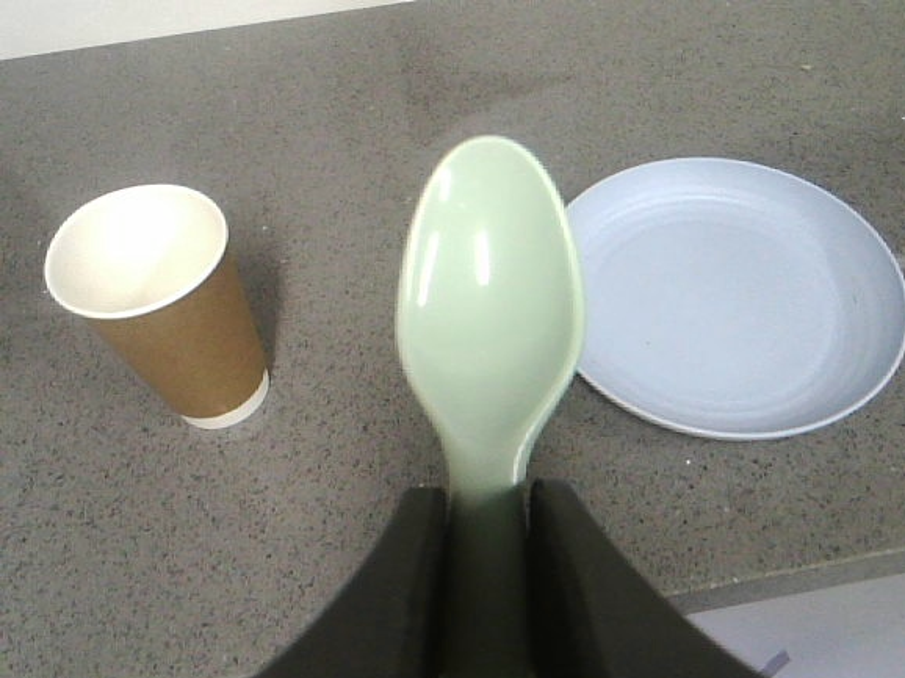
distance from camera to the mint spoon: 13.2 cm
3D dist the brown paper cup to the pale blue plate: 34.4 cm
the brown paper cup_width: 8.0 cm
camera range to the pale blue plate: 49.5 cm
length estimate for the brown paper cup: 13.7 cm
